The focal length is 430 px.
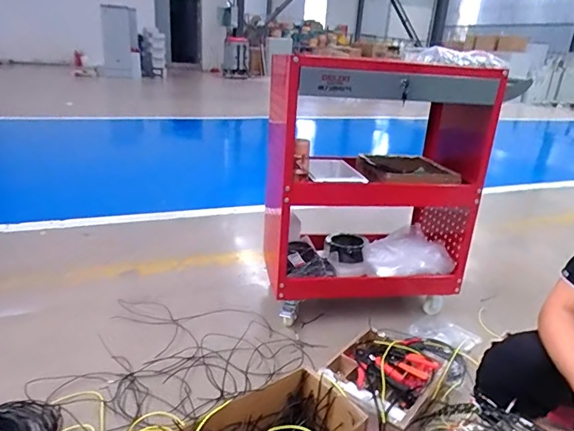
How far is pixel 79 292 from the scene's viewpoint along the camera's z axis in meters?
1.627

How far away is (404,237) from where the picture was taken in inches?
66.98

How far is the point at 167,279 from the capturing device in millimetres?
1749

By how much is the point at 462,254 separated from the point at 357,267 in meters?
0.388

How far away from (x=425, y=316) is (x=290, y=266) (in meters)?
0.594

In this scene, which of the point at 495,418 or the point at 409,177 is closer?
the point at 495,418

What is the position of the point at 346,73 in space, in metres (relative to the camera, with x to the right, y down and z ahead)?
(0.178, -0.423, 1.281)

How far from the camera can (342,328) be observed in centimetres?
161.0

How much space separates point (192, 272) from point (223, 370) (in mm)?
612

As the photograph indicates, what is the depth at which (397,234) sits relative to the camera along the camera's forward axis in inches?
67.71

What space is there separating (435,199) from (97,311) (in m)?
1.253

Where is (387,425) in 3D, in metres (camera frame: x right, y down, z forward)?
(0.244, 0.509, 1.042)

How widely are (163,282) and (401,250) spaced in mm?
948

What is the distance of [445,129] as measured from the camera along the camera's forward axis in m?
1.745

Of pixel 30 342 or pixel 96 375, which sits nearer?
pixel 96 375

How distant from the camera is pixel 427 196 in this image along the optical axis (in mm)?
1461

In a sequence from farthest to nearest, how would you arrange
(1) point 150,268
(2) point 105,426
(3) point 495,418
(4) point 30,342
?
(1) point 150,268 → (4) point 30,342 → (2) point 105,426 → (3) point 495,418

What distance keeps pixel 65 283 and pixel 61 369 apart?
0.389 m

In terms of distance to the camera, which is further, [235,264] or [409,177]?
[235,264]

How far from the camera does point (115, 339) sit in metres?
1.475

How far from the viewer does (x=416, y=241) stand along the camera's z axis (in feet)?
5.411

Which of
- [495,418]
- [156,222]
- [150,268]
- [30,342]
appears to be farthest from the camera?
[156,222]

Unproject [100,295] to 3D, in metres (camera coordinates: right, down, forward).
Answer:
(-0.690, 0.295, 1.589)
